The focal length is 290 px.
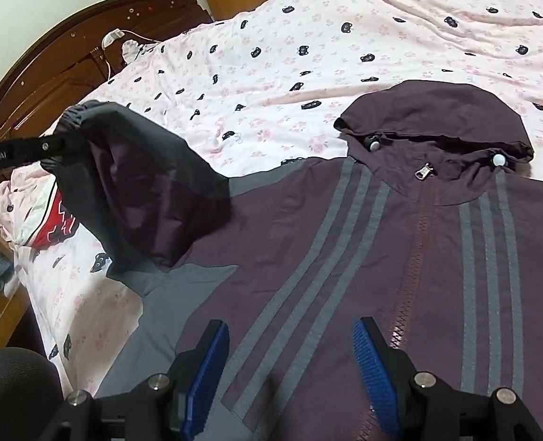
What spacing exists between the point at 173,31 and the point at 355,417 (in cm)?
182.9

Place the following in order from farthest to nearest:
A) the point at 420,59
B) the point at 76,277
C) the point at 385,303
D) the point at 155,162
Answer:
the point at 420,59 → the point at 76,277 → the point at 155,162 → the point at 385,303

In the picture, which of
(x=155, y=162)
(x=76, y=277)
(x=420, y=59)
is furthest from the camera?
(x=420, y=59)

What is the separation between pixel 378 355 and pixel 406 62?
0.558 metres

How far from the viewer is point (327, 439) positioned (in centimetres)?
12.1

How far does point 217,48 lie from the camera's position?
763mm

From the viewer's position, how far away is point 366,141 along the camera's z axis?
11.70 inches

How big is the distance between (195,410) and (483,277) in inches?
7.43

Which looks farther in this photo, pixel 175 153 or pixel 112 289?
pixel 112 289

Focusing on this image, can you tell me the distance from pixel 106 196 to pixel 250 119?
12.24 inches

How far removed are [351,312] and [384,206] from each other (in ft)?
0.304

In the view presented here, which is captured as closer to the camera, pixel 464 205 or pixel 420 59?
pixel 464 205

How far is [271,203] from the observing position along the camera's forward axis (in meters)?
0.276

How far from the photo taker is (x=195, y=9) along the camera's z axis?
141.6 cm

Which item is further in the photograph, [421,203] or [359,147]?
[359,147]

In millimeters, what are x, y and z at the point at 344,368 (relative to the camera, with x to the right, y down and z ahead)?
(41, 84, 147)

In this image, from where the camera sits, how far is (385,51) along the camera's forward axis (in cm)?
54.5

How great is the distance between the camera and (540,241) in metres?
0.147

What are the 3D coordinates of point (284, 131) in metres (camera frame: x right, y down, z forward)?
(0.017, -0.126, 0.399)

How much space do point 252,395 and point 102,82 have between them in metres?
1.584

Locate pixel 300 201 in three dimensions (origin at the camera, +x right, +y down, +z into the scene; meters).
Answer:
(0.027, -0.018, 0.266)

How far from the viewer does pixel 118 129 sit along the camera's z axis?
0.203 metres

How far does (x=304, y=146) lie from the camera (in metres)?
0.359
